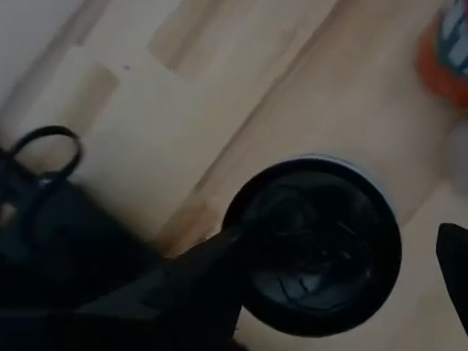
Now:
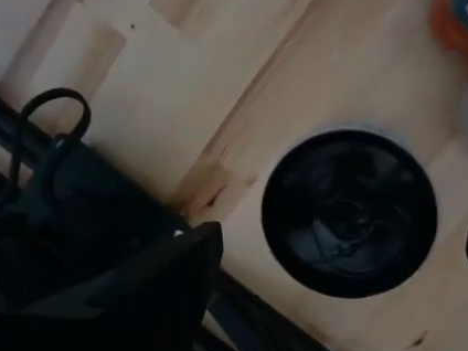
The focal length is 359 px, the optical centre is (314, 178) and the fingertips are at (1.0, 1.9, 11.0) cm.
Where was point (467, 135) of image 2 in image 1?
[456, 177]
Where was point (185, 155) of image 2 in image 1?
[174, 194]
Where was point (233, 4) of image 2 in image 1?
[228, 49]
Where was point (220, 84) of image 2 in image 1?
[212, 124]
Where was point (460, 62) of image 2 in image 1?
[447, 106]
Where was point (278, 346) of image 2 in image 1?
out of view
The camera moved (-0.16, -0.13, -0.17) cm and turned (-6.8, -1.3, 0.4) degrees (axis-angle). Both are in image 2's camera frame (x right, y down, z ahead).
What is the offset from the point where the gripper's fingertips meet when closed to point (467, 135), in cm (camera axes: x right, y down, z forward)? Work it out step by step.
Same point in image 1: (456, 177)
Lens distortion: small
Without the rotation = (456, 177) rotated by (6.8, 1.3, -0.4) degrees = (466, 133)
Parallax in y = 133 − 135 = -2 px, too small to triangulate
Depth ≈ 24.0 cm
Right of the camera = (x − centre x) × depth / focal length = (467 − 314) × 24.0 / 359 = 10.2 cm
Down from the camera = (y − centre y) × depth / focal length = (135 − 178) × 24.0 / 359 = -2.9 cm
Offset = (right, down, depth) − fingertips = (10.2, -2.9, 24.0) − (1.0, 1.9, 11.0) = (9.2, -4.8, 13.0) cm
Is that point where the fingertips would close? no
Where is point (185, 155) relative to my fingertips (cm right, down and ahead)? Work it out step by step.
Same point in image 1: (174, 194)
Lens distortion: small
Without the rotation = (174, 194) rotated by (6.8, 1.3, -0.4) degrees = (183, 152)
Parallax in y = 152 − 155 = -3 px, too small to triangulate
Depth ≈ 27.5 cm
Right of the camera = (x − centre x) × depth / focal length = (185 − 314) × 27.5 / 359 = -9.9 cm
Down from the camera = (y − centre y) × depth / focal length = (155 − 178) × 27.5 / 359 = -1.8 cm
Offset = (right, down, depth) − fingertips = (-9.9, -1.8, 27.5) − (1.0, 1.9, 11.0) = (-10.9, -3.7, 16.5) cm
Is that point where the fingertips would close? no
